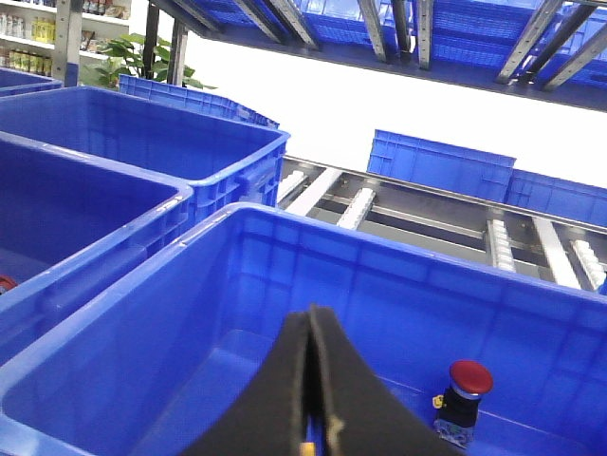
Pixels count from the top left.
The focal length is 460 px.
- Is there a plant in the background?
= Yes, at the upper left.
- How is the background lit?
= Very bright, washed-out white.
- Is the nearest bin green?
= No, it's blue.
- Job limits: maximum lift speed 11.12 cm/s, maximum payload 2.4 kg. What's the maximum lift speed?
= The maximum lift speed is 11.12 cm/s.
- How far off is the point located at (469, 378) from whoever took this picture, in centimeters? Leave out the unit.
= 40.4
